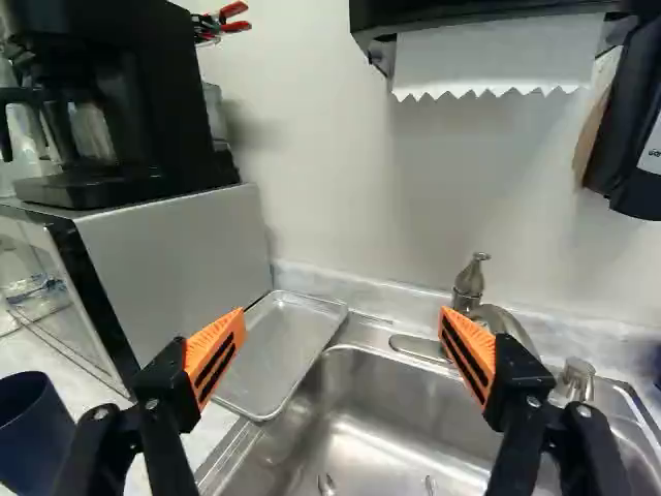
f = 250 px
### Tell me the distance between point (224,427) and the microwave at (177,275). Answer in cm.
Approx. 26.3 centimetres.

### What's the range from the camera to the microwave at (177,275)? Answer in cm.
Approx. 43.4 centimetres.

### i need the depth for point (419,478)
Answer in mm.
Approx. 484 millimetres.

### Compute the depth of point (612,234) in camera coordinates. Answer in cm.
Approx. 41.8 centimetres.

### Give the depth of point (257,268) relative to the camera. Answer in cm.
Approx. 63.3 centimetres.

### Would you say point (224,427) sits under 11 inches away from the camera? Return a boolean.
False

